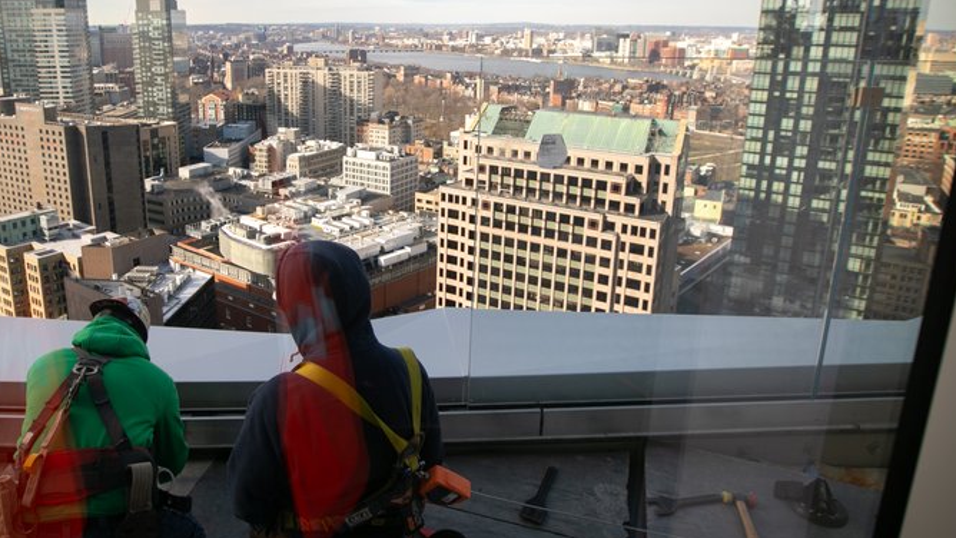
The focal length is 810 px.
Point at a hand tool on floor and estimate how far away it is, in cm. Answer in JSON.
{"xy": [693, 501], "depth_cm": 264.3}
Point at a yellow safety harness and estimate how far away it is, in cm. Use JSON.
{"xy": [401, 445], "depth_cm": 225.9}
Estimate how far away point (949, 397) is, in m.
1.671
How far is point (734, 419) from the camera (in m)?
2.806
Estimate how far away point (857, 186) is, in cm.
212.9
